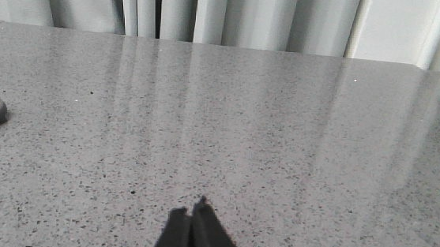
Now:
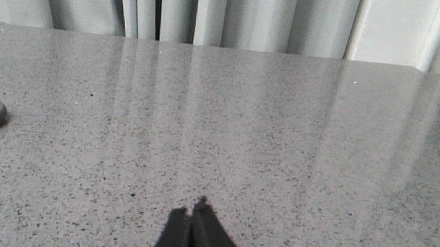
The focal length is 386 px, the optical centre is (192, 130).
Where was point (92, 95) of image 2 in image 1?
[91, 92]
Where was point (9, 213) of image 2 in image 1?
[9, 210]
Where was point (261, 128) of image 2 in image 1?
[261, 126]
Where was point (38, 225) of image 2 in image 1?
[38, 222]
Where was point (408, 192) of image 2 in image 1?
[408, 190]
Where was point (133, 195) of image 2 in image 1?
[133, 192]
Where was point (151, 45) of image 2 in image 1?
[151, 43]
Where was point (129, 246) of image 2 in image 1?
[130, 243]
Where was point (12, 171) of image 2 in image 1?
[12, 169]
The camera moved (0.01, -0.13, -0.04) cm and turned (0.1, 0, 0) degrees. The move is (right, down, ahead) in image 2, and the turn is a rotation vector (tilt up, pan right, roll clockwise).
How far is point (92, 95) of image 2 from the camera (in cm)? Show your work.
Same point in image 1: (91, 92)
Lens distortion: small
With the camera's turn undone = (91, 92) rotated by (-0.1, 0, 0) degrees = (91, 93)
Disparity in y = 93 − 95 = -2 px, too small to triangulate
Estimated depth ≈ 40.4 cm
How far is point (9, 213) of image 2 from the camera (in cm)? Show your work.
Same point in image 1: (9, 210)
Lens distortion: small
With the camera's turn undone = (9, 210) rotated by (-0.1, 0, 0) degrees = (9, 211)
Disparity in y = 211 − 213 = -2 px, too small to triangulate
Estimated depth ≈ 23.0 cm
